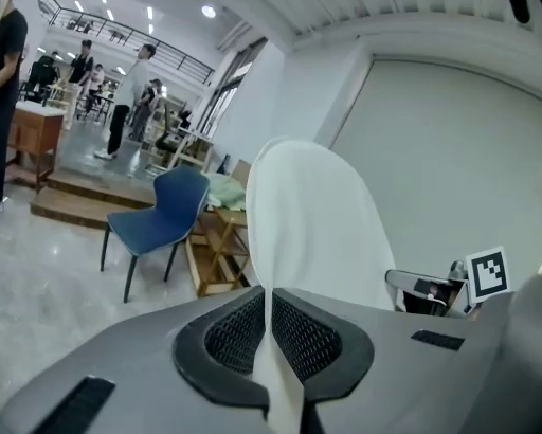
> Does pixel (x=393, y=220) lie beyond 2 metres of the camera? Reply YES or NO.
NO
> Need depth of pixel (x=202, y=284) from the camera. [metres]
1.028 metres
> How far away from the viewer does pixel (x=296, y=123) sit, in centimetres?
131.9 centimetres
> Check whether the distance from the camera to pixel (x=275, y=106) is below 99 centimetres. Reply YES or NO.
NO
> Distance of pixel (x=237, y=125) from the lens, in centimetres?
215.0 centimetres
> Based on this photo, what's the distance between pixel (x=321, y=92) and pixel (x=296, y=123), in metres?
0.362 metres
